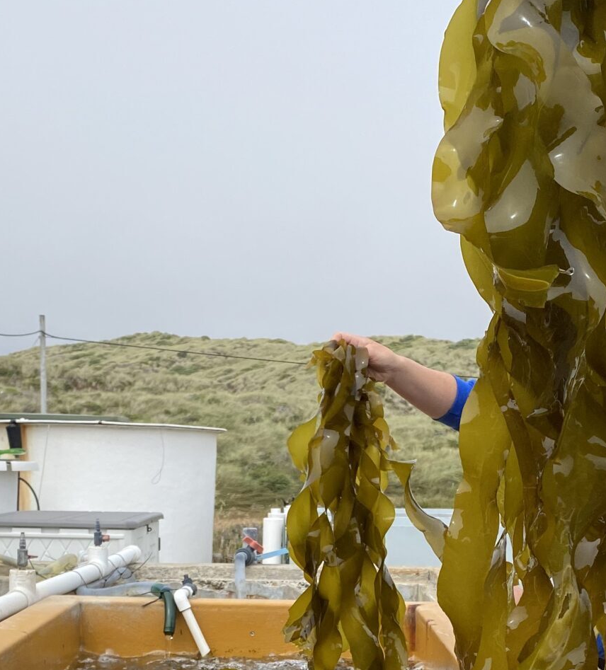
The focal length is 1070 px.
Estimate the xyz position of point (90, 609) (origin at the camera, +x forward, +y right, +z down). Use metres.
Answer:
(3.72, -0.76, 0.98)

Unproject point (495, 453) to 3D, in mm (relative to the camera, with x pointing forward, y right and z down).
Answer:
(1268, 230, 142)

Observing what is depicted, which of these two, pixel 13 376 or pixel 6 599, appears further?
pixel 13 376

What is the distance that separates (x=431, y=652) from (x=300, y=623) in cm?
75

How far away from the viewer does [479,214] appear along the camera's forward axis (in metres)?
1.14

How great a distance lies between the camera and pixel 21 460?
340 inches

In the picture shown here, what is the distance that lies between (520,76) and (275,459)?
71.9ft

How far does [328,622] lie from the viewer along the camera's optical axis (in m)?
2.72

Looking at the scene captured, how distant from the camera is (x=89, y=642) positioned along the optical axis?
369 cm

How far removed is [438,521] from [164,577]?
3224 millimetres

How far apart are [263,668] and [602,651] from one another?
7.84 feet

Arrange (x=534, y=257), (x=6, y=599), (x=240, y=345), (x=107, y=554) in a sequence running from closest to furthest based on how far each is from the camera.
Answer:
(x=534, y=257)
(x=6, y=599)
(x=107, y=554)
(x=240, y=345)

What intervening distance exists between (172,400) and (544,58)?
30.3 meters

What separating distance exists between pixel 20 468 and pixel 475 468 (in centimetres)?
760

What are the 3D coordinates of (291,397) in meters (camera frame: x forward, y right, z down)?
(32.46, -0.36, 1.94)

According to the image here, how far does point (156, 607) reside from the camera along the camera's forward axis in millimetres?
3703

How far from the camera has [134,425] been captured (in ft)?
27.2

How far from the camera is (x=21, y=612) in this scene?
3415 mm

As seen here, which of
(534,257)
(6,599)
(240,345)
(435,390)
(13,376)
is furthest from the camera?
(240,345)

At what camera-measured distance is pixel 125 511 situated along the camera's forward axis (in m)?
7.41

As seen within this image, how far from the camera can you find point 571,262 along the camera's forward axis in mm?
1148

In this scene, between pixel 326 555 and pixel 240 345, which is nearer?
pixel 326 555

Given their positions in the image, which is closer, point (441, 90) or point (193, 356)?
point (441, 90)
